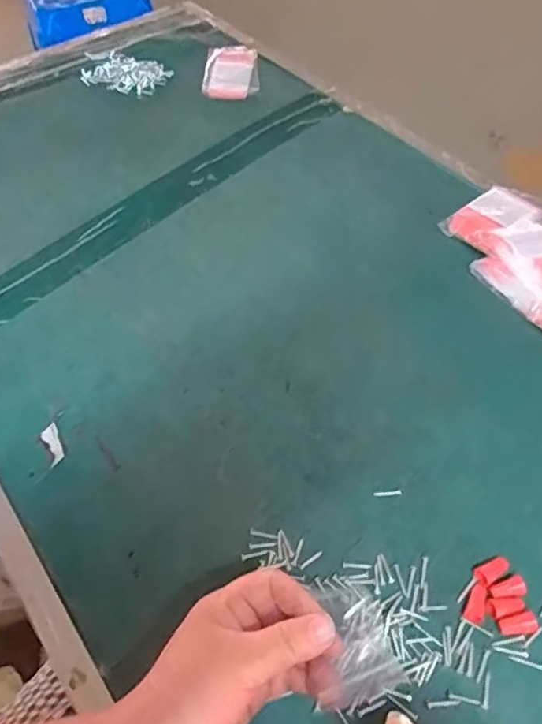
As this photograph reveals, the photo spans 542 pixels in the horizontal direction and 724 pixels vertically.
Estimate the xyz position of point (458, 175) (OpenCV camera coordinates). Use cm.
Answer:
(21.6, -21.5, 65.8)

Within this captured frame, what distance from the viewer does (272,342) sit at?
508mm

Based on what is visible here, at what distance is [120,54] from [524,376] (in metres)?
0.740

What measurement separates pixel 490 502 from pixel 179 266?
35.5 cm

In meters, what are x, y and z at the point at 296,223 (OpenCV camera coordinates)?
(0.027, -0.149, 0.611)

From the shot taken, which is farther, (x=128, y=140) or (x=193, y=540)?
(x=128, y=140)

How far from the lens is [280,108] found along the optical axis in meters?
0.746

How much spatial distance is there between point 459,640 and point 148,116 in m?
0.694

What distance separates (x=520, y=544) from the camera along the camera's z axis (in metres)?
0.397

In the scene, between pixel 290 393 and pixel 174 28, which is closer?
pixel 290 393

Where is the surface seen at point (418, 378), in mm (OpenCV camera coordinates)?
(124, 13, 480)

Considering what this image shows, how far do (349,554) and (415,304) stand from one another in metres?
0.245

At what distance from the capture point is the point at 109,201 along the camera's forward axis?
64.0 centimetres

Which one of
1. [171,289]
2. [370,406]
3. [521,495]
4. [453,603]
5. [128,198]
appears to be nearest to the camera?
[453,603]

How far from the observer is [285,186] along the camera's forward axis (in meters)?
0.648

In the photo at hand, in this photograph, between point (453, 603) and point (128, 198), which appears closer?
point (453, 603)

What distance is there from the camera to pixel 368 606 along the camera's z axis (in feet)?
1.227

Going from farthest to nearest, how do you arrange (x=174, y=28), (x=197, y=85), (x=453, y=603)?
(x=174, y=28) > (x=197, y=85) > (x=453, y=603)

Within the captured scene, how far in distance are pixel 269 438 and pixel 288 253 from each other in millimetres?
215

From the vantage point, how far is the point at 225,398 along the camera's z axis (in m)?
0.475

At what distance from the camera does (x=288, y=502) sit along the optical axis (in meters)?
0.419

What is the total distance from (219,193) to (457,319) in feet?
0.987

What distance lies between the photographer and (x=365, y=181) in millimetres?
658
